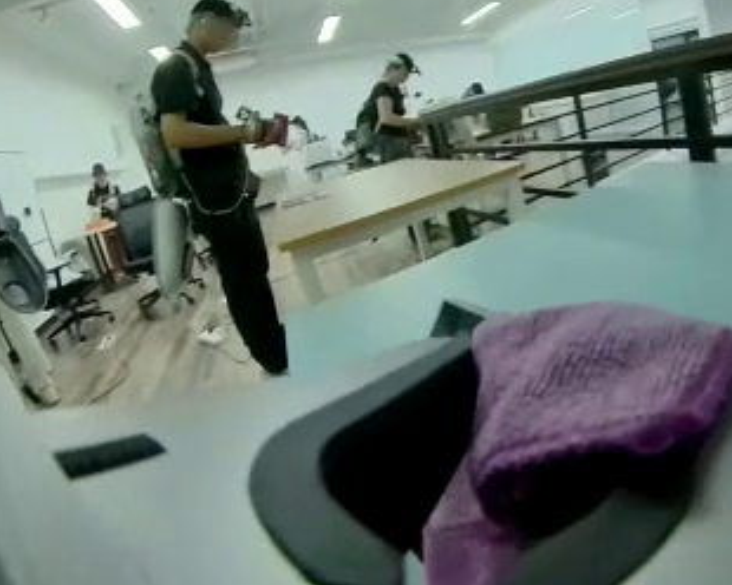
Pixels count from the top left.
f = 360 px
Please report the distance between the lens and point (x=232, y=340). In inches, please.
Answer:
97.2
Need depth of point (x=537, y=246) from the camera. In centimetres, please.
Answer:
46.3
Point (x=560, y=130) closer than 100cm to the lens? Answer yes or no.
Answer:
no
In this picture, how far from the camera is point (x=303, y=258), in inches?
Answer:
38.6
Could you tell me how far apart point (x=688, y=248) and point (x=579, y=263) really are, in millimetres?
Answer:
134
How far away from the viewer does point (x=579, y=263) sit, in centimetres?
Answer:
38.2
